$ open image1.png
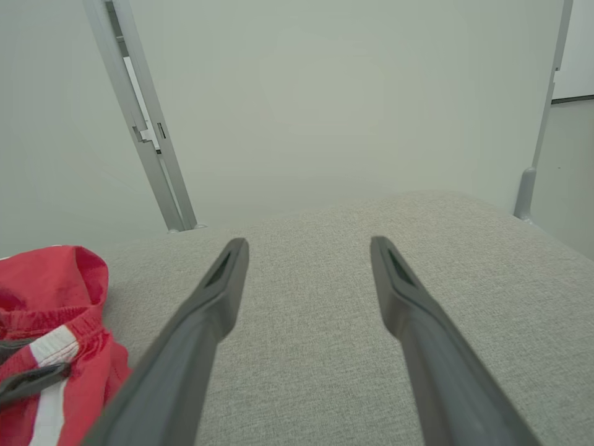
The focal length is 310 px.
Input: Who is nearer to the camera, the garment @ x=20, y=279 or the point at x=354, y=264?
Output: That's the garment @ x=20, y=279.
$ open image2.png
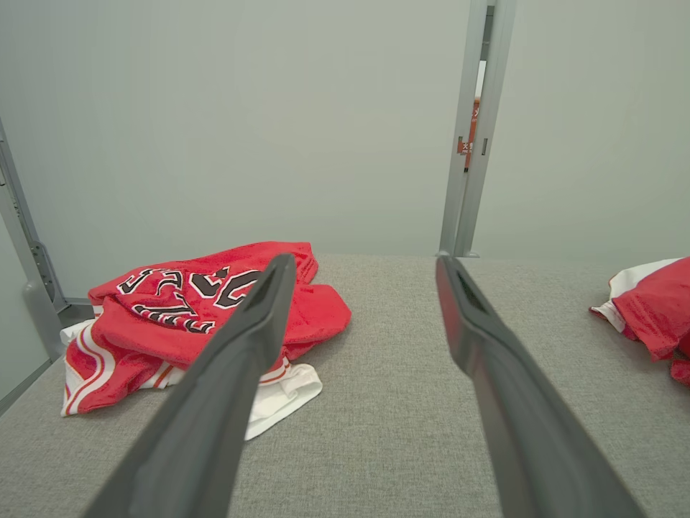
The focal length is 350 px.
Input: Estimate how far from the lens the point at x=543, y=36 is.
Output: Around 61.8 centimeters.
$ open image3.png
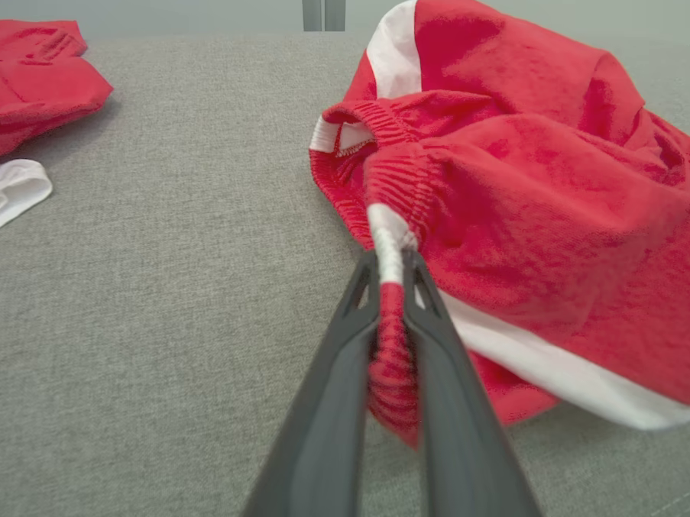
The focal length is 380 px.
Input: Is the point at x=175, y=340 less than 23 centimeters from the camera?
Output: yes
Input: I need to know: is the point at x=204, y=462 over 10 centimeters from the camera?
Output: yes
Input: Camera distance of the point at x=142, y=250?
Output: It's about 18.2 centimeters away.
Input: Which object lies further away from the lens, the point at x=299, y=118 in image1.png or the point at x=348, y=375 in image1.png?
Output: I think the point at x=299, y=118 in image1.png.
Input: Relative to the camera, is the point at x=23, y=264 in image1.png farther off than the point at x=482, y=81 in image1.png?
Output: no
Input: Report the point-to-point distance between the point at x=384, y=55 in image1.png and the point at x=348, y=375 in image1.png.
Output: ~67.8 centimeters
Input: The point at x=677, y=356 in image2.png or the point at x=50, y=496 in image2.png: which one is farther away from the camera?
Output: The point at x=677, y=356 in image2.png, I'd say.
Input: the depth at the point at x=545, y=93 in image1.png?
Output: 74.7 centimeters from the camera.
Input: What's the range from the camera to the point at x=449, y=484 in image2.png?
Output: Its depth is about 22.0 centimeters.
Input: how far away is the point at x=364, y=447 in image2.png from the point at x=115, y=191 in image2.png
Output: Around 80.8 centimeters, point to point.
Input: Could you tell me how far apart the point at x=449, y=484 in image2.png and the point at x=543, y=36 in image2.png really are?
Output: 75.0 centimeters or so.
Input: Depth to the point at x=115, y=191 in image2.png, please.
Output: It's roughly 78.4 centimeters from the lens.
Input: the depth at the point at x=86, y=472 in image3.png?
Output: Somewhere near 13.3 centimeters.
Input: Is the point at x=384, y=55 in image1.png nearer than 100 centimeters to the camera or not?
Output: yes
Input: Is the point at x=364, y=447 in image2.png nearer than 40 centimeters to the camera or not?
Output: yes
